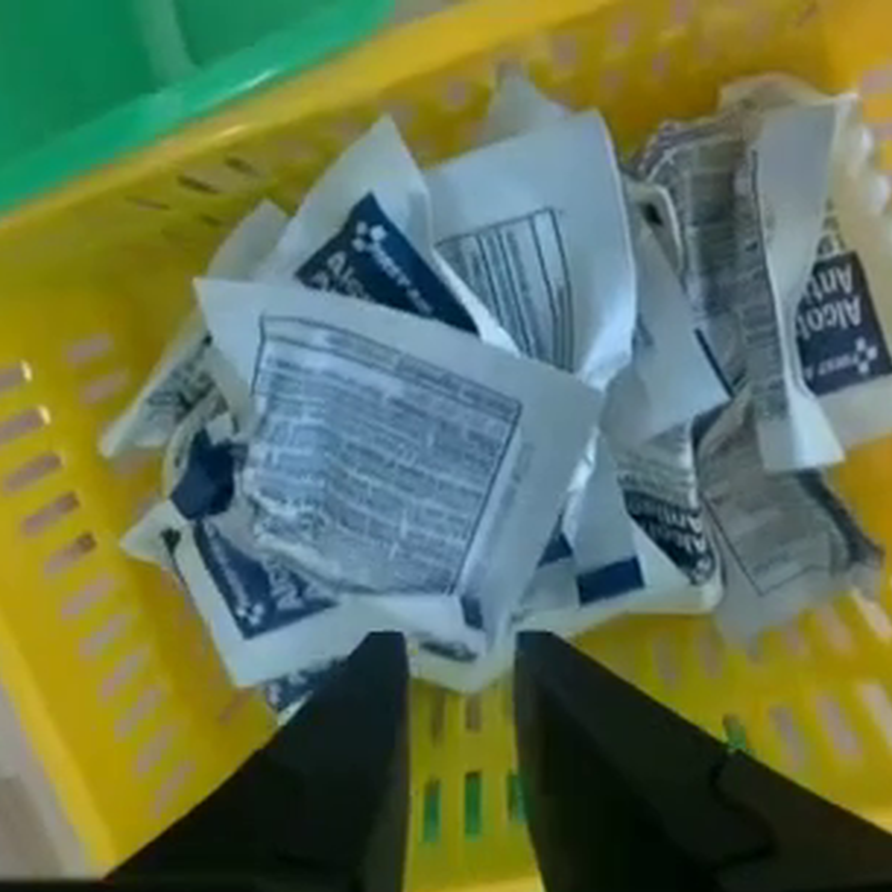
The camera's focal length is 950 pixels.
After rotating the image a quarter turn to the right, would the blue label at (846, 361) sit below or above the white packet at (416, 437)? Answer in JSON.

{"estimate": "below"}

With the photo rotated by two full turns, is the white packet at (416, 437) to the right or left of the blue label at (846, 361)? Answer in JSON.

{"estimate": "left"}

